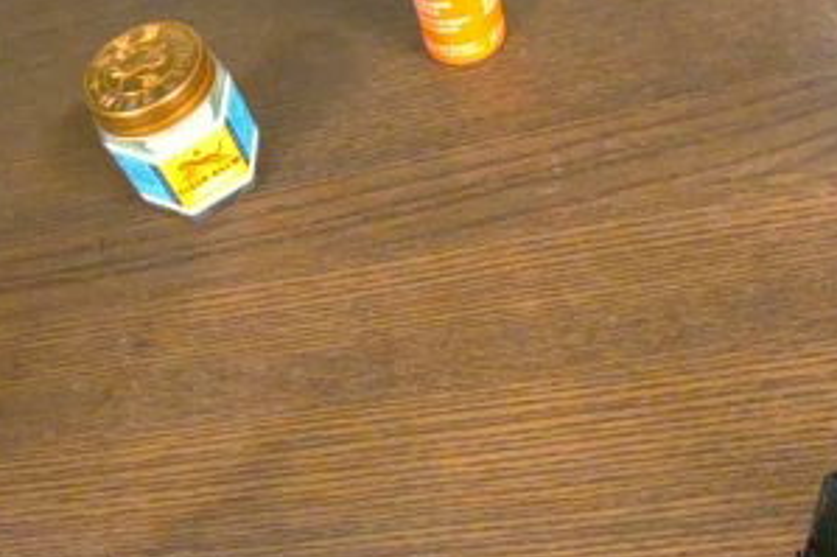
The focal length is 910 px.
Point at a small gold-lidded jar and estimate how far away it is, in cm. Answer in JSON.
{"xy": [163, 96], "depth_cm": 26.1}
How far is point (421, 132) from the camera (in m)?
0.292
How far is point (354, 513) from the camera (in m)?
0.220
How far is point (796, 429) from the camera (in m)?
0.206
